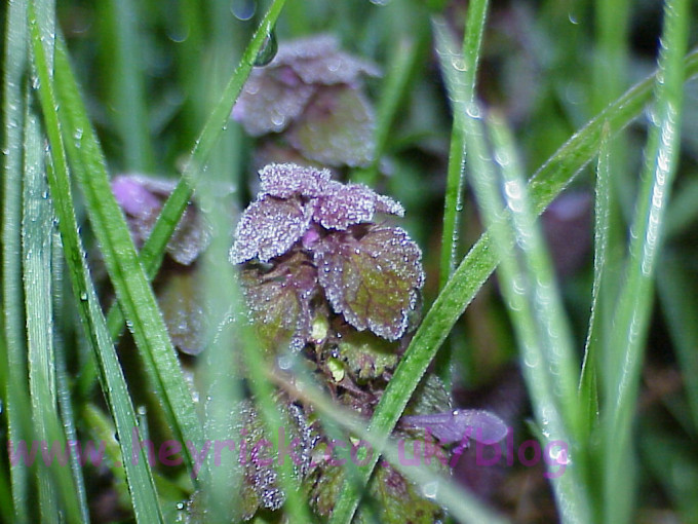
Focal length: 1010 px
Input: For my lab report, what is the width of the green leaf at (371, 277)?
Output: 1.1 centimetres
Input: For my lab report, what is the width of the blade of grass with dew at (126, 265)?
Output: 0.4 centimetres
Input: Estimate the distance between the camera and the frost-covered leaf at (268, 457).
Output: 10.8 centimetres
